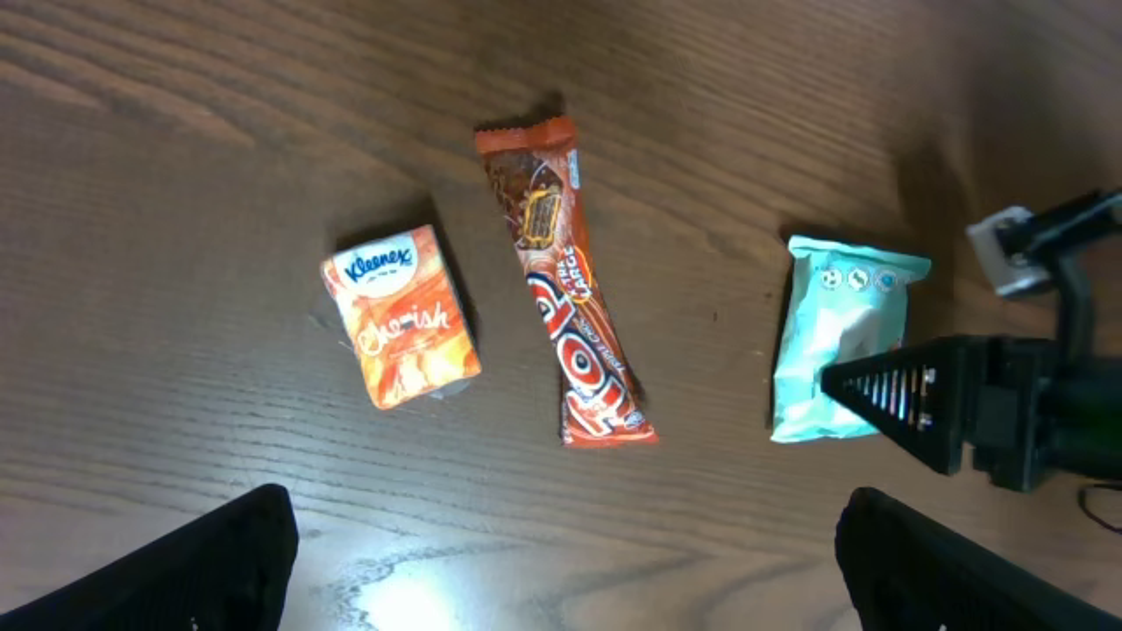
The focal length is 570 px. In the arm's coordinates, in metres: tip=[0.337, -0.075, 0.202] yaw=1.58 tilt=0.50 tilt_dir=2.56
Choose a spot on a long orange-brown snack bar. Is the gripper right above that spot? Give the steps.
Long orange-brown snack bar: at (570, 288)
Where the gripper would land: (450, 372)
Offset right in the image ≈ 0.060 m
Offset up in the image ≈ 0.040 m
Image right, in the arm's axes = (cos(yaw), sin(yaw)) = (cos(1.58), sin(1.58)) = (-0.009, 1.000)
Image up, in the arm's axes = (-sin(yaw), cos(yaw)) = (-1.000, -0.009)
Move = offset right × image right + offset up × image up = 0.060 × (-0.009, 1.000) + 0.040 × (-1.000, -0.009) = (-0.041, 0.060) m
New position = tip + move = (0.337, -0.075) + (-0.041, 0.060) = (0.296, -0.015) m
Distance to move = √((-0.041)² + 0.060²) = 0.073 m
Lined up (within 0.02 m)? 0.073 ≥ 0.02, so no
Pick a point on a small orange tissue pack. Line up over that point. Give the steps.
Small orange tissue pack: at (402, 316)
Where the gripper would land: (450, 372)
Offset right in the image ≈ -0.022 m
Offset up in the image ≈ 0.026 m
Image right, in the arm's axes = (cos(yaw), sin(yaw)) = (cos(1.58), sin(1.58)) = (-0.009, 1.000)
Image up, in the arm's axes = (-sin(yaw), cos(yaw)) = (-1.000, -0.009)
Move = offset right × image right + offset up × image up = -0.022 × (-0.009, 1.000) + 0.026 × (-1.000, -0.009) = (-0.026, -0.022) m
New position = tip + move = (0.337, -0.075) + (-0.026, -0.022) = (0.311, -0.097) m
Distance to move = √((-0.026)² + (-0.022)²) = 0.034 m
Lined up before the move (within 0.02 m)? 0.034 ≥ 0.02, so no
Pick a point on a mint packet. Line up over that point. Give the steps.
Mint packet: at (838, 342)
Where the gripper would land: (450, 372)
Offset right in the image ≈ 0.227 m
Offset up in the image ≈ 0.011 m
Image right, in the arm's axes = (cos(yaw), sin(yaw)) = (cos(1.58), sin(1.58)) = (-0.009, 1.000)
Image up, in the arm's axes = (-sin(yaw), cos(yaw)) = (-1.000, -0.009)
Move = offset right × image right + offset up × image up = 0.227 × (-0.009, 1.000) + 0.011 × (-1.000, -0.009) = (-0.013, 0.227) m
New position = tip + move = (0.337, -0.075) + (-0.013, 0.227) = (0.324, 0.152) m
Distance to move = √((-0.013)² + 0.227²) = 0.227 m
Lined up before the move (within 0.02 m)? 0.227 ≥ 0.02, so no
